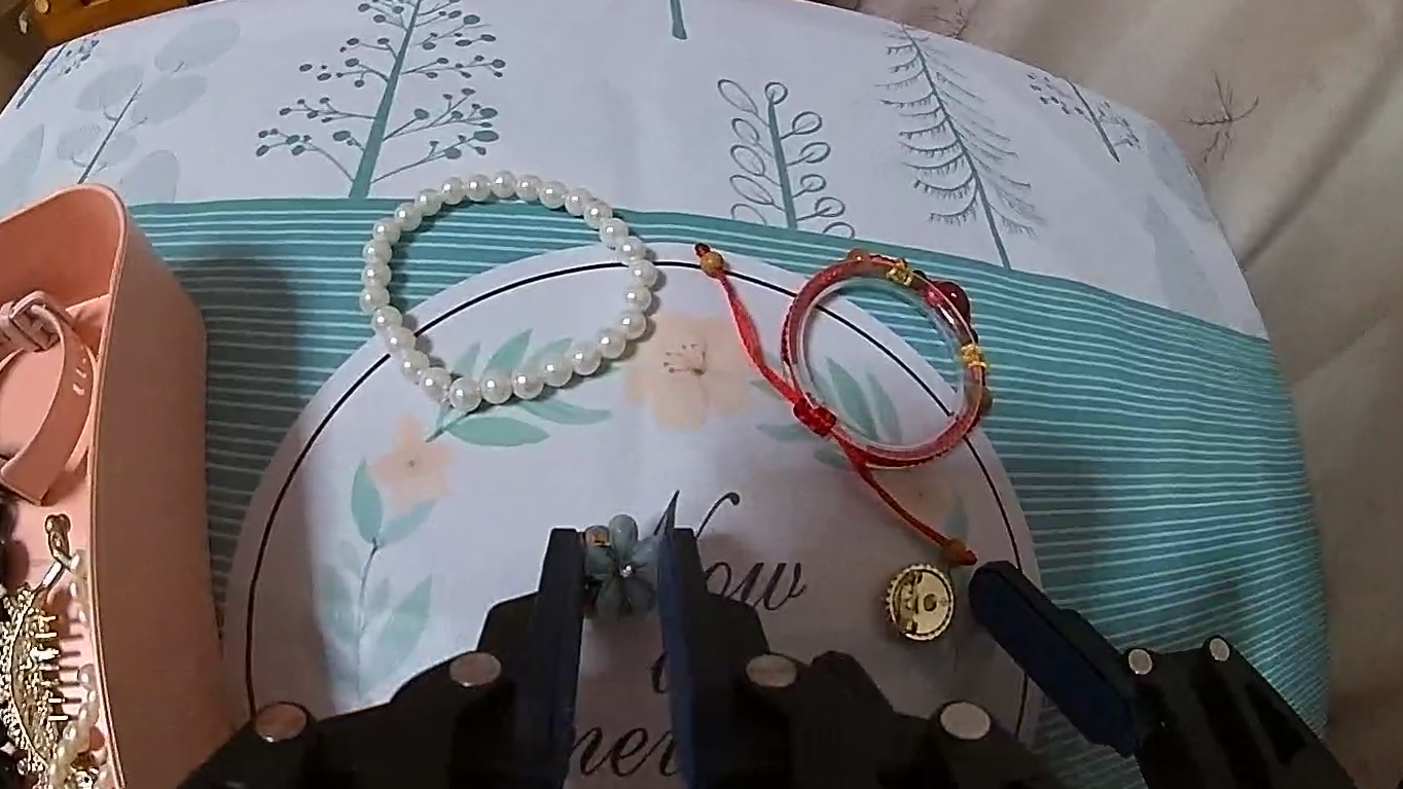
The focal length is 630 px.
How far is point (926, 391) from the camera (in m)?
0.16
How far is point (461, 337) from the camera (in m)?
0.15
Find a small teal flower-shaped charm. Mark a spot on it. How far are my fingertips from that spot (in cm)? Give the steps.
Where the fingertips would meet: pixel (608, 555), depth ≈ 13.1 cm
Small teal flower-shaped charm: pixel (621, 564), depth ≈ 13.5 cm
Forward = object depth − fingertip depth = 13.5 − 13.1 = 0.4 cm
Right of the fingertips ≈ 0.3 cm
Down from the fingertips ≈ 0.3 cm
Total distance = √(forward² + right² + down²) = √(0.4² + 0.3² + 0.3²) = 0.6 cm
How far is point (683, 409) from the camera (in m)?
0.15
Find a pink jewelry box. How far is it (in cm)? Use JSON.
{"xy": [130, 494], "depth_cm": 9.6}
